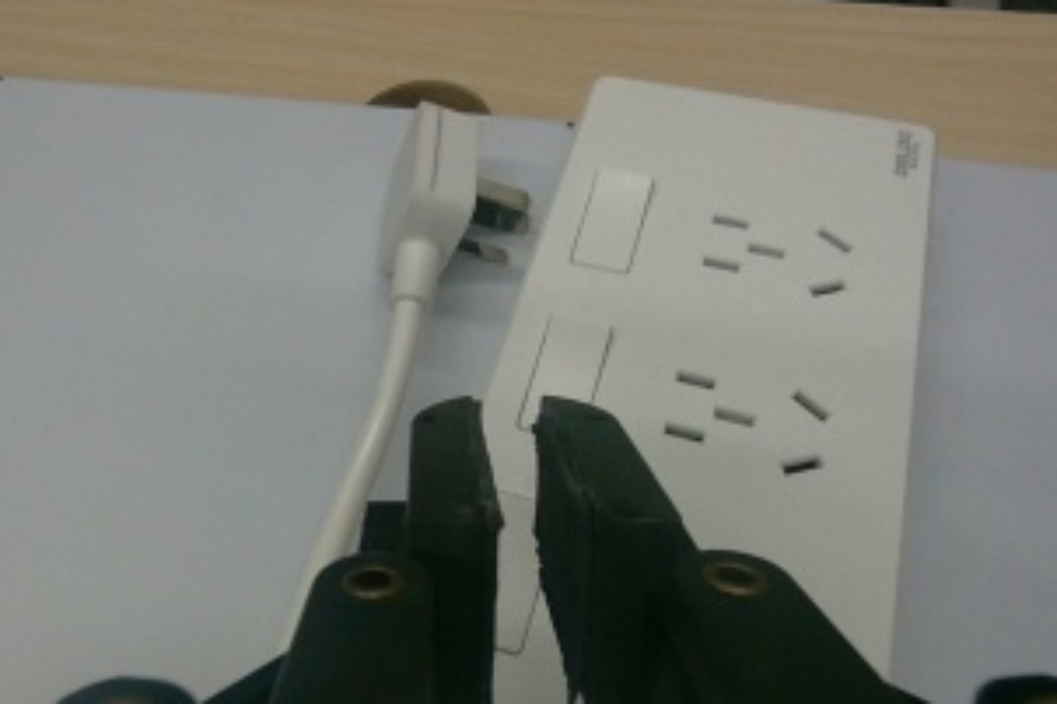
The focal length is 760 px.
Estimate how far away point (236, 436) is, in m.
0.194
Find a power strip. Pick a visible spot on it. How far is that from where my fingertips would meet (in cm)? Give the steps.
Where the fingertips would meet: at (499, 460), depth ≈ 11.2 cm
Power strip: at (715, 316), depth ≈ 16.8 cm
Forward = object depth − fingertip depth = 16.8 − 11.2 = 5.6 cm
Right of the fingertips ≈ 5.2 cm
Down from the fingertips ≈ -2.8 cm
Distance = √(forward² + right² + down²) = √(5.6² + 5.2² + (-2.8)²) = 8.1 cm
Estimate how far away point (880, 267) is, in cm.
17.0
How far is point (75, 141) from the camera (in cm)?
25.1
